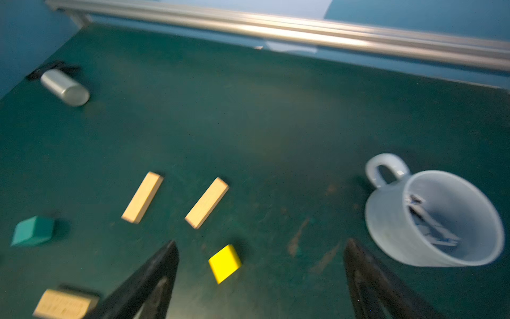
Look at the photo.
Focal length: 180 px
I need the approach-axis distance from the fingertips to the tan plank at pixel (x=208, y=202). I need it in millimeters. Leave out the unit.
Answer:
164
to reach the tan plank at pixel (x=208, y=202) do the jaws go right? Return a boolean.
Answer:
False
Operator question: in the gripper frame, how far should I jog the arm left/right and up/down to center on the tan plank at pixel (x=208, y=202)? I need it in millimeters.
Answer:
76 to the left, then 120 down
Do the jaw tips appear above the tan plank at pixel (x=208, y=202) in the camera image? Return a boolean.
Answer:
False
